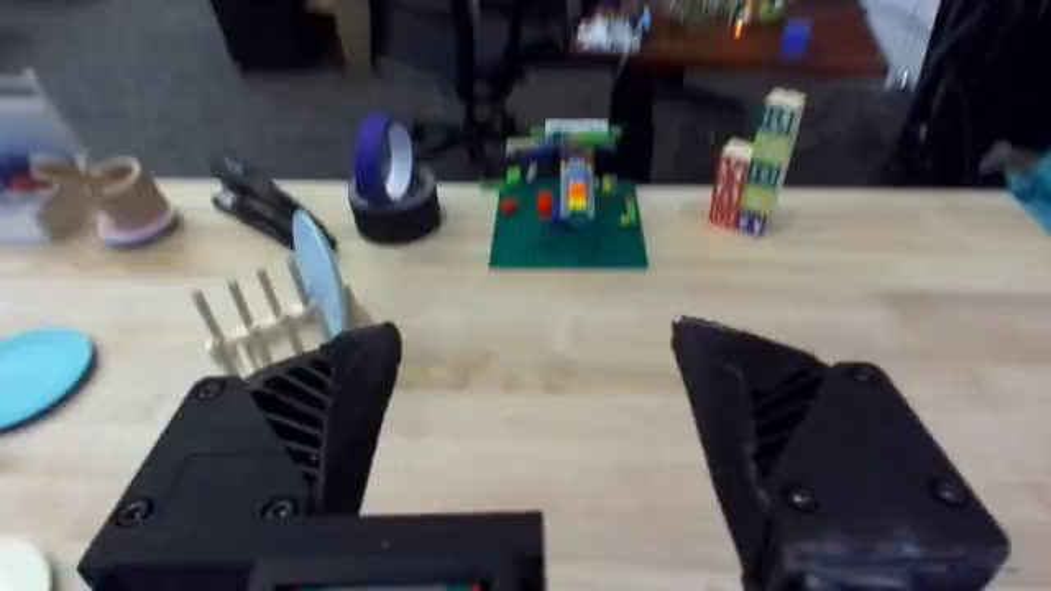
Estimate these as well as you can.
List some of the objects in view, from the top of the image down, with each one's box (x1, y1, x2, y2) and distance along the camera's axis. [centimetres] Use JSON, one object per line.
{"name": "black office chair", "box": [381, 0, 570, 176], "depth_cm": 197.9}
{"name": "colorful lego structure", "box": [709, 89, 806, 236], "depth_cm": 62.2}
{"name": "purple tape roll", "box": [353, 113, 414, 205], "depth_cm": 58.7}
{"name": "colorful lego structure", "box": [489, 120, 647, 269], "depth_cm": 64.2}
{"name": "wooden toy block", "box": [709, 138, 752, 228], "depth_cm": 60.1}
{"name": "black stapler", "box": [210, 158, 337, 251], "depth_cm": 64.1}
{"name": "black tape roll", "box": [348, 164, 442, 243], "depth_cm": 62.1}
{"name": "green lego baseplate", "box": [489, 179, 649, 269], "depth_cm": 63.7}
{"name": "light blue plate", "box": [292, 210, 348, 338], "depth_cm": 47.4}
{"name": "light blue plate", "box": [0, 328, 94, 432], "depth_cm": 51.2}

